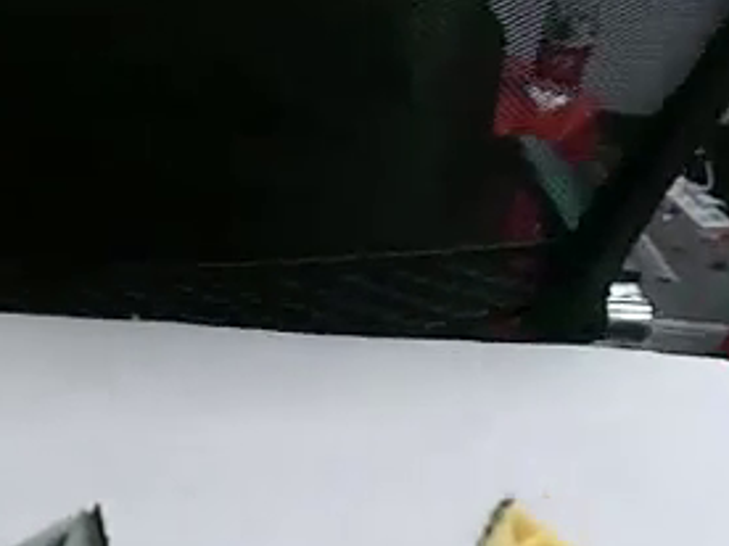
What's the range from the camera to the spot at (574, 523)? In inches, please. Depth: 18.1 inches.
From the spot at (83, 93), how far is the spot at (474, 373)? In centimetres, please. About 23.8 centimetres apart.
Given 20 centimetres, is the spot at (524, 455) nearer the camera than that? No.
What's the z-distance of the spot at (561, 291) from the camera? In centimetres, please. Around 72.3 centimetres.
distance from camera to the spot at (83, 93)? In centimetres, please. It's 58.7 centimetres away.
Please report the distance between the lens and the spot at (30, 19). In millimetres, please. The spot at (30, 19) sits about 552 millimetres away.
